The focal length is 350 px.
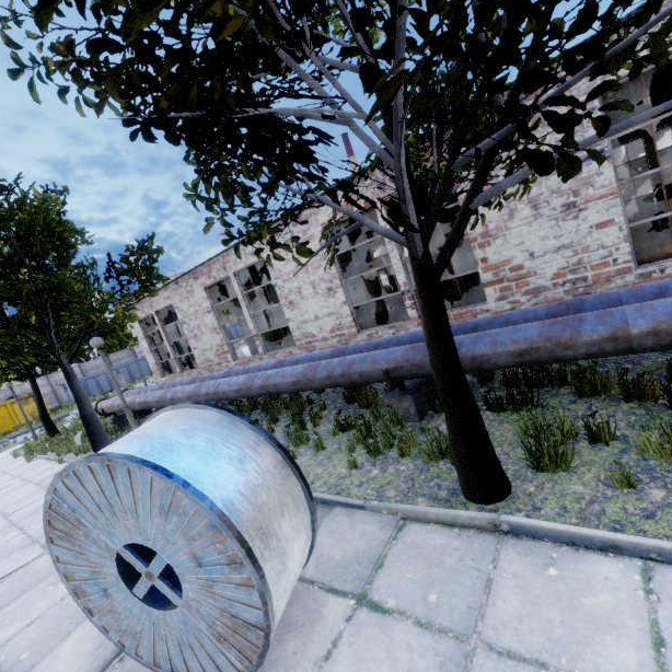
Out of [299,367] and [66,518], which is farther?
[299,367]

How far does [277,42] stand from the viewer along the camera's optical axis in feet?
9.20

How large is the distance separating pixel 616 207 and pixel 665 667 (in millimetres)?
6698

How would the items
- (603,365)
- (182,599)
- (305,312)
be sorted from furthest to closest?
(305,312) > (603,365) > (182,599)

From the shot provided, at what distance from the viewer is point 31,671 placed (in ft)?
11.6

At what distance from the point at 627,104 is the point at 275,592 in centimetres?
413

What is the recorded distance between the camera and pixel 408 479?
450 cm

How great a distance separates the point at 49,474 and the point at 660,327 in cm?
1514

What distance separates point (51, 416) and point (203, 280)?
25993 millimetres

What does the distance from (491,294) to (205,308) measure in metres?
10.7

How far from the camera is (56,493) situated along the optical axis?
2.74 metres

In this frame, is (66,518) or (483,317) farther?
(483,317)

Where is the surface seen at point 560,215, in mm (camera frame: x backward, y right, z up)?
(-6684, 4304, 2315)

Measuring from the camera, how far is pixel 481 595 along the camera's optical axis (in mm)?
2733

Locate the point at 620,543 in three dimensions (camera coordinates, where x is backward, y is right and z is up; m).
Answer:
(-2.64, 2.16, -1.58)

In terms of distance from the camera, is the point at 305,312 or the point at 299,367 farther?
the point at 305,312

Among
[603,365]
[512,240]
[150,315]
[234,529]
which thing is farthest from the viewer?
[150,315]

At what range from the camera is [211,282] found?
13435 millimetres

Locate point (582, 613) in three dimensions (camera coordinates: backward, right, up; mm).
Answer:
(-2378, 1687, -1897)

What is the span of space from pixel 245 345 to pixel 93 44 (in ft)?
108

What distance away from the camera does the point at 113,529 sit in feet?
8.64

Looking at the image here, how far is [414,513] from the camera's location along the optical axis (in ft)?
12.2

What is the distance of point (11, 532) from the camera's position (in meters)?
7.46
